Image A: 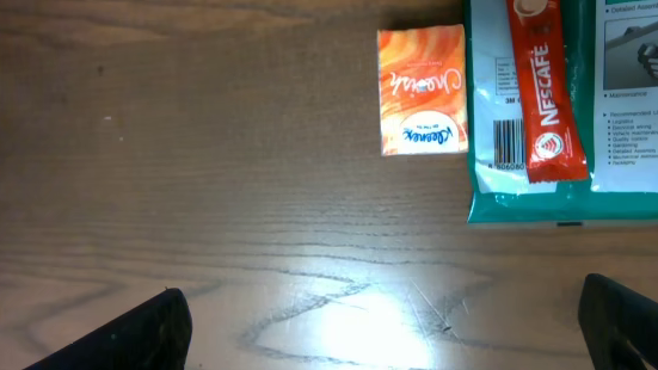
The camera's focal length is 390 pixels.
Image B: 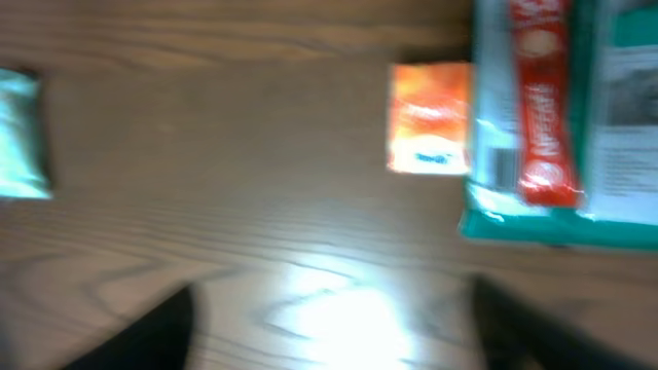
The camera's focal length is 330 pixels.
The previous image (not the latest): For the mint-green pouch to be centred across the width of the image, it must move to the left.
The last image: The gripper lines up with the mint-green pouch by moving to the left.
